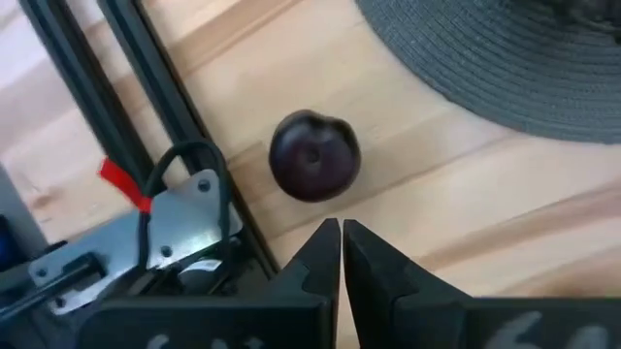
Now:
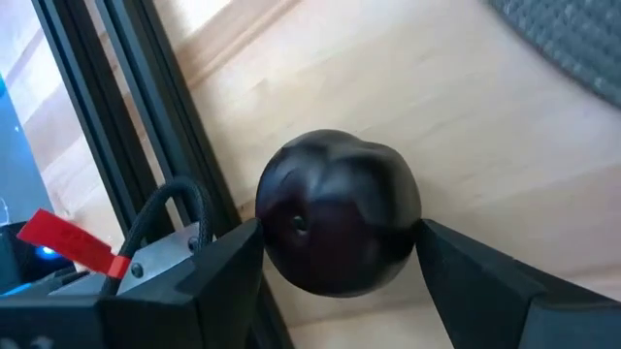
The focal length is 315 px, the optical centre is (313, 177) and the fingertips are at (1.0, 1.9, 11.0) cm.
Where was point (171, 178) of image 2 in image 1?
[179, 139]
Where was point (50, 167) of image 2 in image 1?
[17, 148]
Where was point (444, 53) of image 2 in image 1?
[355, 60]
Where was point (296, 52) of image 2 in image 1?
[265, 56]
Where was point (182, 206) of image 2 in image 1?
[189, 160]
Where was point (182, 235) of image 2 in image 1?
[193, 180]
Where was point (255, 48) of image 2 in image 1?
[235, 51]
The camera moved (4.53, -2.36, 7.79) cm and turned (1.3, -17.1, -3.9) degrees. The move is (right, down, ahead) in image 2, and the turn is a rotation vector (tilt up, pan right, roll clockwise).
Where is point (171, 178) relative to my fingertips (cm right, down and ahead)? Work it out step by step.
Same point in image 1: (179, 139)
Lens distortion: small
Corrected for the turn = (179, 139) rotated by (-1.3, 17.1, 3.9) degrees = (283, 144)
Parallax in x = 283 - 171 = 112 px
Pixels from centre = 283 - 313 = -30 px
Depth = (focal length * move right - pixels from centre * move ahead) / parallax = (315 * 4.53 - (-30) * 7.79) / 112 = (1426.95 - (-233.7)) / 112 = 1660.65 / 112 = 14.8 cm
Right of the camera = (x - centre x) * depth / focal length = (171 - 313) * 14.8 / 315 = -6.7 cm
Down from the camera = (y - centre y) * depth / focal length = (178 - 177) * 14.8 / 315 = 0.0 cm
From the fingertips = (right, down, depth) - fingertips = (-6.7, 0.0, 14.8) - (1.0, 1.9, 11.0) = (-7.7, -1.9, 3.8) cm
Between the fingers? no
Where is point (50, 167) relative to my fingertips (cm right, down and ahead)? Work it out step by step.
Same point in image 1: (17, 148)
Lens distortion: small
Corrected for the turn = (17, 148) rotated by (-1.3, 17.1, 3.9) degrees = (161, 147)
Parallax in x = 161 - 50 = 111 px
Pixels from centre = 161 - 313 = -152 px
Depth = (focal length * move right - pixels from centre * move ahead) / parallax = (315 * 4.53 - (-152) * 7.79) / 111 = (1426.95 - (-1184.08)) / 111 = 2611.03 / 111 = 23.5 cm
Right of the camera: about -19.9 cm
Down from the camera: about -0.8 cm
From the fingertips = (right, down, depth) - fingertips = (-19.9, -0.8, 23.5) - (1.0, 1.9, 11.0) = (-20.9, -2.7, 12.5) cm
Between the fingers? no
